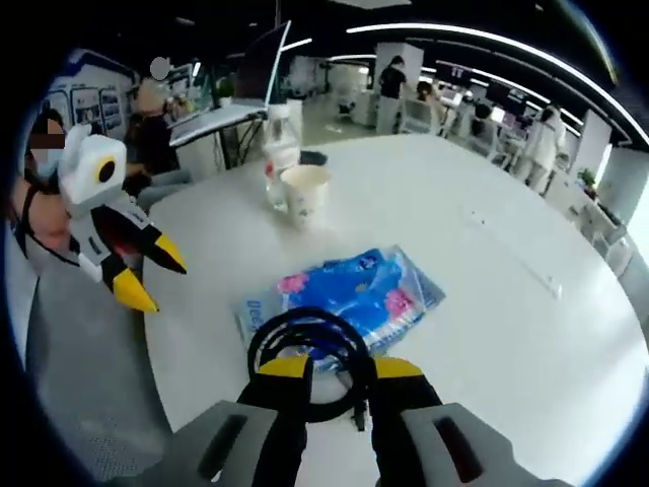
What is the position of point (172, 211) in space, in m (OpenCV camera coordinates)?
(-0.353, -0.090, 0.368)

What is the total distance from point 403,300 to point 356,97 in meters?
4.269

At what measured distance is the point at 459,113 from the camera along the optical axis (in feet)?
7.945

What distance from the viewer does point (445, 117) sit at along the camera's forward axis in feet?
7.133

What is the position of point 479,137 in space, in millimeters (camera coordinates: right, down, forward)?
(1694, -1341, 1811)

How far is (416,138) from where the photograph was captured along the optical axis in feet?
2.565

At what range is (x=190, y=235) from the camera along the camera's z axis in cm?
31.4

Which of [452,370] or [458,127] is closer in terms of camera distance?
[452,370]

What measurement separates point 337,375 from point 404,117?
3.047 meters

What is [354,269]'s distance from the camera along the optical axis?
25.2cm

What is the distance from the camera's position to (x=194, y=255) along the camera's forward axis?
0.933ft

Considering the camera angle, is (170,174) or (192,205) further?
(170,174)

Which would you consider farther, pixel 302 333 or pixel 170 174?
pixel 170 174

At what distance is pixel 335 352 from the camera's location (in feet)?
0.580

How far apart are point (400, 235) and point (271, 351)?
253 millimetres

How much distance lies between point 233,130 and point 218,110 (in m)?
1.210

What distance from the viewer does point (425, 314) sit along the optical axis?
20.9 cm
